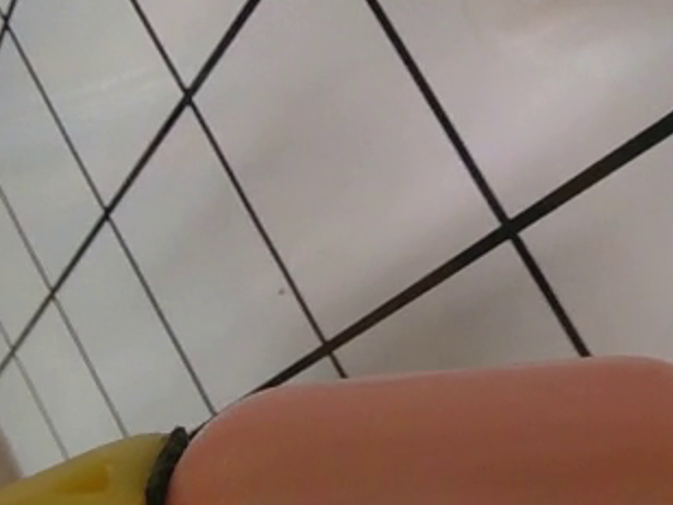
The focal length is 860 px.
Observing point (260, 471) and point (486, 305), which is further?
point (486, 305)

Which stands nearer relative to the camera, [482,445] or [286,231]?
[482,445]

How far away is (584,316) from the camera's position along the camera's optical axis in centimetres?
20.7

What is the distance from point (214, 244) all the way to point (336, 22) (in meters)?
0.118

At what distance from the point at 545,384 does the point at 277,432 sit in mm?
25

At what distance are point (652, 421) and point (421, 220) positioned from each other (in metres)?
0.168

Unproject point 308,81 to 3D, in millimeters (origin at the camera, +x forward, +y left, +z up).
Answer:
(255, 8, 51)

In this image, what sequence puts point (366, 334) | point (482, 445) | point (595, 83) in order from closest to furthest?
point (482, 445), point (595, 83), point (366, 334)

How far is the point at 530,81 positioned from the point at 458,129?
0.090 feet

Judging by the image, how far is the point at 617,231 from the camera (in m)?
0.190

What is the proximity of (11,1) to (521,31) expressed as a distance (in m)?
0.291

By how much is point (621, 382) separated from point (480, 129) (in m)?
0.140

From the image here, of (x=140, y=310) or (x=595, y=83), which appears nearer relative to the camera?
(x=595, y=83)

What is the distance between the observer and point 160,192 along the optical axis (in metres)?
0.346

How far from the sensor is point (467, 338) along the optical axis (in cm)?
24.2

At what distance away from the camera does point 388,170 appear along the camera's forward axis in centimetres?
24.2

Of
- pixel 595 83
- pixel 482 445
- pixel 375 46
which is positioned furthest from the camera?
pixel 375 46

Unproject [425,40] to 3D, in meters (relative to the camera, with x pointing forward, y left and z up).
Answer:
(0.214, -0.023, 0.054)

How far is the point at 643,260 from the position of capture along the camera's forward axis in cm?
18.7

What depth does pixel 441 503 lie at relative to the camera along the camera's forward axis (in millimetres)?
73

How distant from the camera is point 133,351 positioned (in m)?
0.416

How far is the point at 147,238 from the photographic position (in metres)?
0.367

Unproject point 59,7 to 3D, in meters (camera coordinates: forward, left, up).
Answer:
(0.355, 0.111, 0.099)
